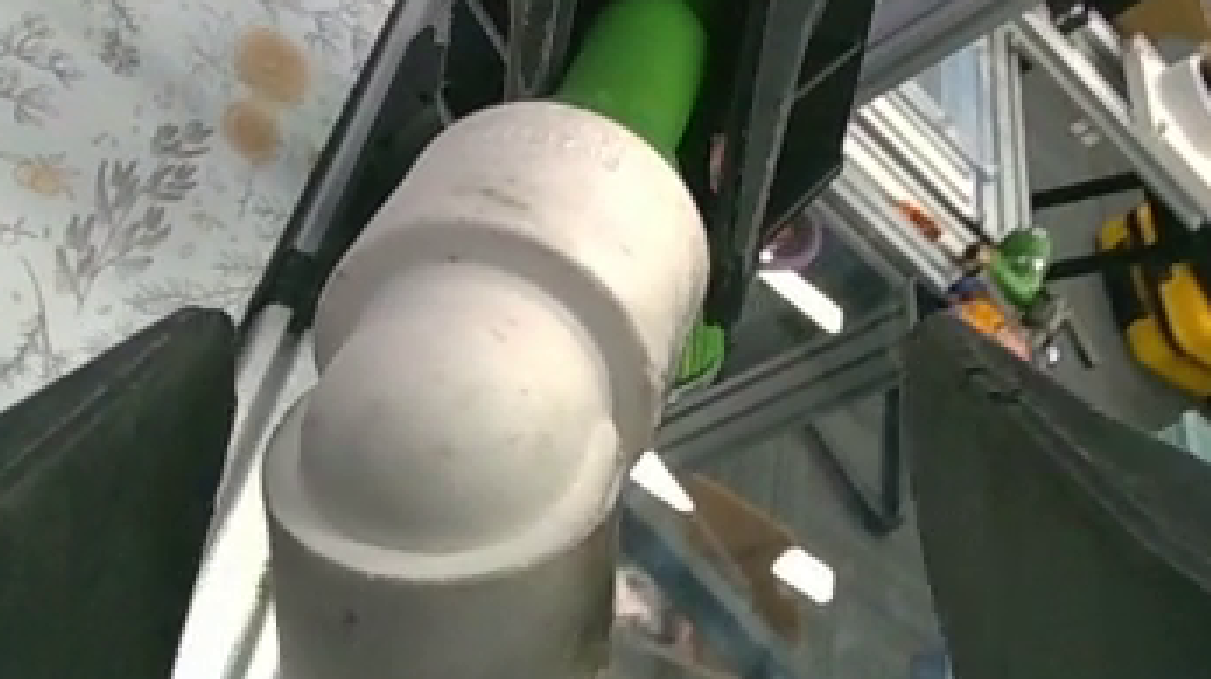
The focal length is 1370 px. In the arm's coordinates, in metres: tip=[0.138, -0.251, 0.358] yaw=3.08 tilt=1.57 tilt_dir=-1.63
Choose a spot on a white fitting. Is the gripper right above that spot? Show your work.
White fitting: pixel (502, 327)
Spot straight below the gripper: (558, 324)
Error right in the image ≈ -0.019 m
Error up in the image ≈ -0.015 m
Image right, in the arm's axes = (cos(yaw), sin(yaw)) = (cos(3.08), sin(3.08)) = (-0.998, 0.062)
Image up, in the arm's axes = (-sin(yaw), cos(yaw)) = (-0.062, -0.998)
Move = error right · image right + error up · image up = -0.019 · (-0.998, 0.062) + (-0.015) · (-0.062, -0.998) = (0.020, 0.014) m
Target = tip + move = (0.138, -0.251) + (0.020, 0.014) = (0.158, -0.237) m
Distance to move = √(0.020² + 0.014²) = 0.024 m
Lined up (within 0.02 m)? 0.024 ≥ 0.02, so no
